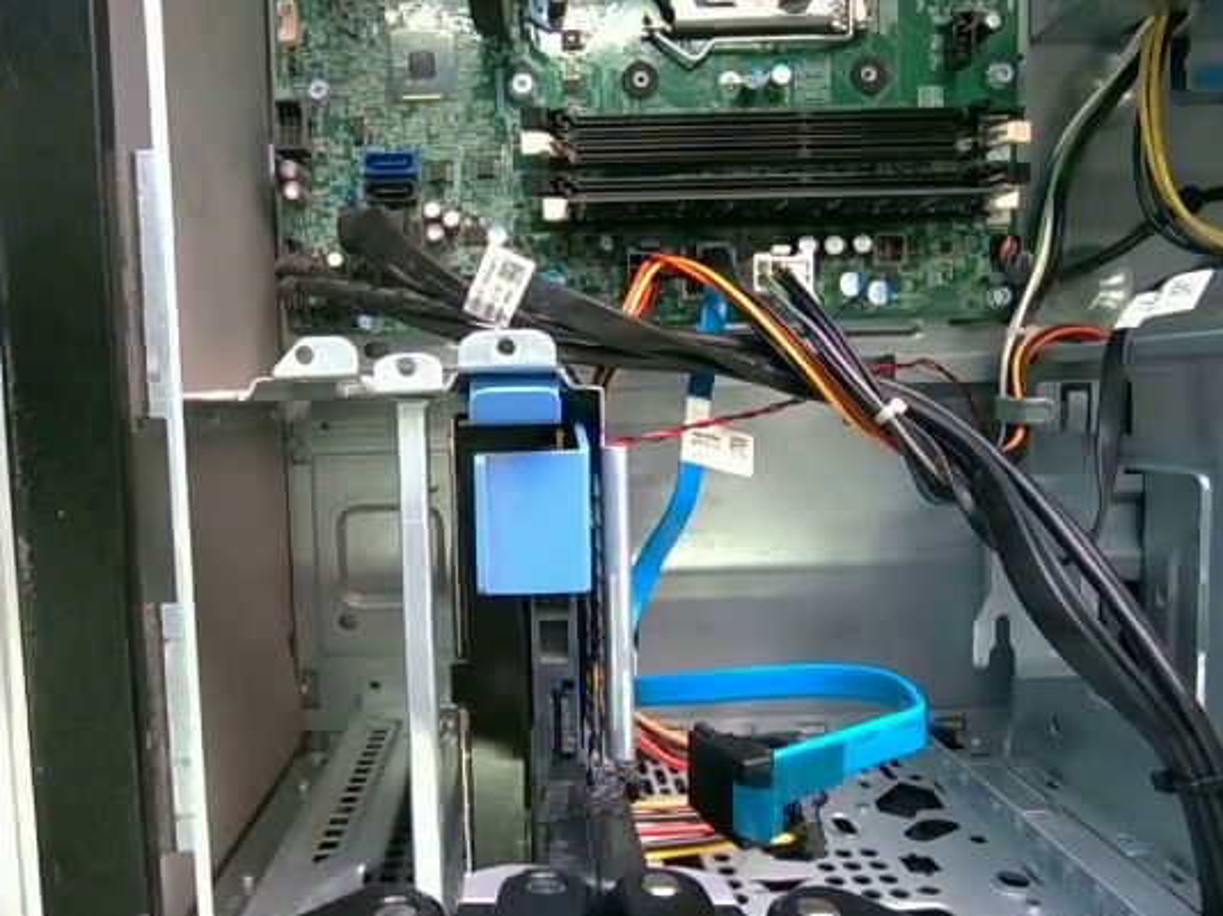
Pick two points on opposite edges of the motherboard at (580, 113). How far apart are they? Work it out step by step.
Actual size ≈ 23.5 cm
Opposite edges: (278, 113), (1018, 113)
Size in the image = 1018 − 278 = 740 px
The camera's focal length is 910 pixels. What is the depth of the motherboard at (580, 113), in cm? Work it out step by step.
Distance = focal length × actual size ÷ size in the image = 910 × 23.5 ÷ 740 = 28.9 cm
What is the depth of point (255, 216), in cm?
27.5
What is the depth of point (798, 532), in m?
0.324
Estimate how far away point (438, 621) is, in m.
0.173
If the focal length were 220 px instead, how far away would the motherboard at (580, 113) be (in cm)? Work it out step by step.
Distance = focal length × actual size ÷ size in the image = 220 × 23.5 ÷ 740 = 7.0 cm
